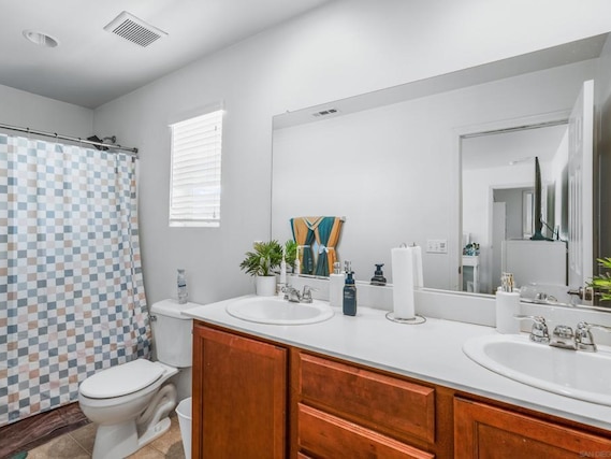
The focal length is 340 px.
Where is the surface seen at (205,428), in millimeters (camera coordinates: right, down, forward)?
(-421, 835, 1395)

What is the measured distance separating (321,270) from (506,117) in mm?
1020

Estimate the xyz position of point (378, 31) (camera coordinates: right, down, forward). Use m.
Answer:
(0.33, -0.91, 1.55)

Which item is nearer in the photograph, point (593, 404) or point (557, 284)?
point (593, 404)

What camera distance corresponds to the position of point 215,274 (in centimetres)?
214

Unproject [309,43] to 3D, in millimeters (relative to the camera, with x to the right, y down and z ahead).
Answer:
(20, -968, 1752)

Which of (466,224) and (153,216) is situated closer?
(466,224)

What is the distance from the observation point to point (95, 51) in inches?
83.2

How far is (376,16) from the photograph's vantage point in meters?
1.56

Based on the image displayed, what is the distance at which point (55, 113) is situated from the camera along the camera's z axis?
9.40 feet

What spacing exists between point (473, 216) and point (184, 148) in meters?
1.90

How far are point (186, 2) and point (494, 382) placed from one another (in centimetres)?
202

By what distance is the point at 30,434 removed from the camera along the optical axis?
6.36 ft

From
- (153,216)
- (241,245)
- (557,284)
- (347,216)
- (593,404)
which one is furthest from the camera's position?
(153,216)

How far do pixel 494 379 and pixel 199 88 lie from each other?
89.2 inches

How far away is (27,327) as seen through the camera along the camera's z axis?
6.84 feet

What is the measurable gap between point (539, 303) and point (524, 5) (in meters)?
1.07

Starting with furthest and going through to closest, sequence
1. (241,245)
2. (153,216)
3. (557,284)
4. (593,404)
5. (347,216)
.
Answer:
(153,216)
(241,245)
(347,216)
(557,284)
(593,404)

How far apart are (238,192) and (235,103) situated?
1.82 feet

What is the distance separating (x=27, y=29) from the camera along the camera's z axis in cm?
188

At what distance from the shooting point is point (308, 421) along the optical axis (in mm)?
1077

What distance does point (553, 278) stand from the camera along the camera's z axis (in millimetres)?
1242
